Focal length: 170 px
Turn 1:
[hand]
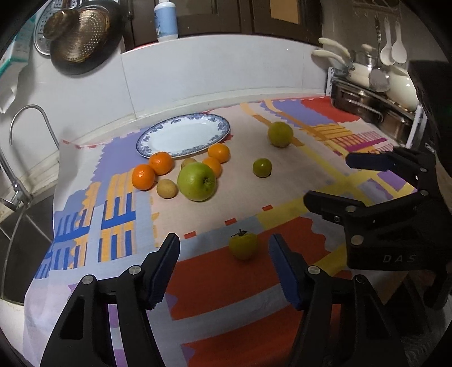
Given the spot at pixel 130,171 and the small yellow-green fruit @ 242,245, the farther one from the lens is the spot at pixel 130,171.
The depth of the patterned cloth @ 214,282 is 0.152 metres.
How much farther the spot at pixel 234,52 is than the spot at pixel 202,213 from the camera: 0.165 metres.
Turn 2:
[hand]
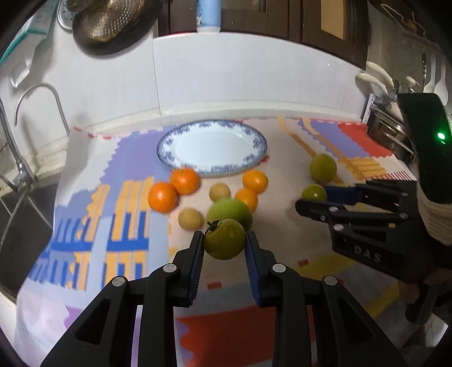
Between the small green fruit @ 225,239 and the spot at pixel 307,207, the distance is 0.095 metres.
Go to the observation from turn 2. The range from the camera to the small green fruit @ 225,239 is 0.105 metres.
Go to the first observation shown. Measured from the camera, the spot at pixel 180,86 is 0.406 metres away.
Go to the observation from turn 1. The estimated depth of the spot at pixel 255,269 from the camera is 0.158 metres.
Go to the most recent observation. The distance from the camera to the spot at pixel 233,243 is 0.105 metres.
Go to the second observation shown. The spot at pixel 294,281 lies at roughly 0.066 metres from the camera.
